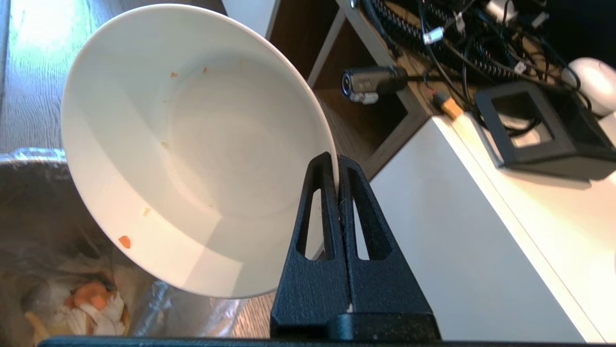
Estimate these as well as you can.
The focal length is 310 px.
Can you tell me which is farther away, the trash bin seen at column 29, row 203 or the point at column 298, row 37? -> Of the trash bin seen at column 29, row 203 and the point at column 298, row 37, the one farther from the camera is the point at column 298, row 37.
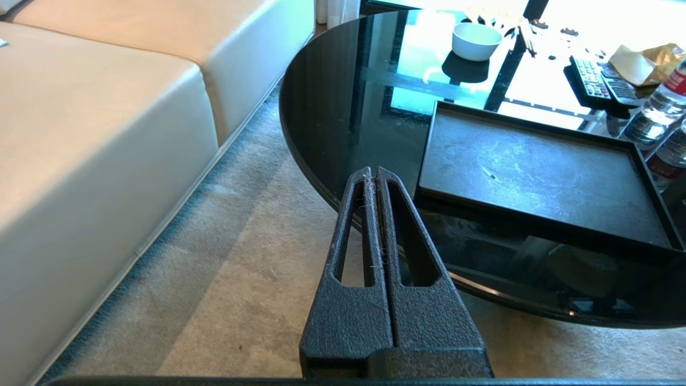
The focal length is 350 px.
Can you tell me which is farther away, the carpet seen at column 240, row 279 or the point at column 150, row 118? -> Of the carpet seen at column 240, row 279 and the point at column 150, row 118, the one farther from the camera is the carpet seen at column 240, row 279.
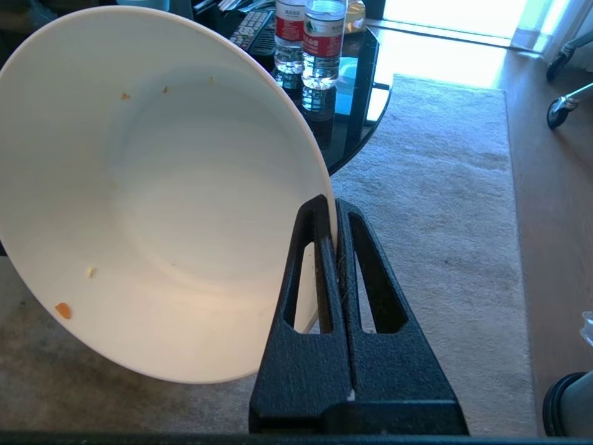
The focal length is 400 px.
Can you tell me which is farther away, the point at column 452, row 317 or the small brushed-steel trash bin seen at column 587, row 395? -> Of the point at column 452, row 317 and the small brushed-steel trash bin seen at column 587, row 395, the one farther from the camera is the point at column 452, row 317.
